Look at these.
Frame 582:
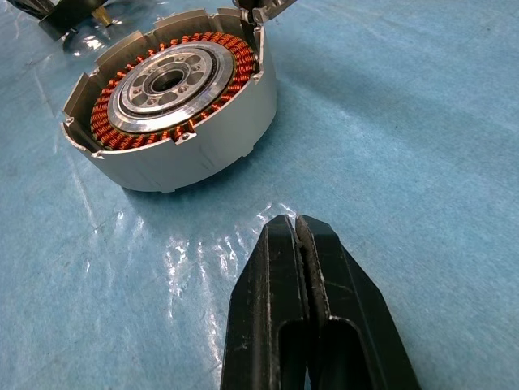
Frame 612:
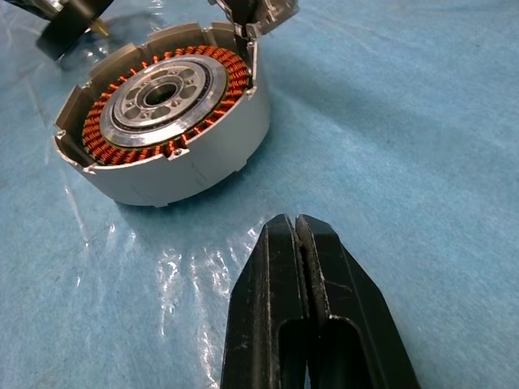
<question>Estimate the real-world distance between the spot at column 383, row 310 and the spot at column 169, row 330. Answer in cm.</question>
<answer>7.1 cm</answer>
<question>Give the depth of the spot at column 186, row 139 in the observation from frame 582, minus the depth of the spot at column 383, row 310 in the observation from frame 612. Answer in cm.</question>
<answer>4.8 cm</answer>
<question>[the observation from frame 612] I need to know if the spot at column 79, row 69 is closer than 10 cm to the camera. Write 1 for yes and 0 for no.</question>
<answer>0</answer>
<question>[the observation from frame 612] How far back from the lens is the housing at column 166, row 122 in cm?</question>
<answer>12.7 cm</answer>
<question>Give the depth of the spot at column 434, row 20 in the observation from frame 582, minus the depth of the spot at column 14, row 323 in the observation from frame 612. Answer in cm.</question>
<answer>3.3 cm</answer>
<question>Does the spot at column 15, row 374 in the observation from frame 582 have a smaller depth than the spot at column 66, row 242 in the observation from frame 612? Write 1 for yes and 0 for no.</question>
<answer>1</answer>
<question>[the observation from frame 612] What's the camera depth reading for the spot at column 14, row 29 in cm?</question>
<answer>31.5 cm</answer>
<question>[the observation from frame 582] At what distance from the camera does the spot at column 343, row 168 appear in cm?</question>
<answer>12.0 cm</answer>
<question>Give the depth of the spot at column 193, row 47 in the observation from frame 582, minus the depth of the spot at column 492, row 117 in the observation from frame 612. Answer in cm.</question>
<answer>3.0 cm</answer>
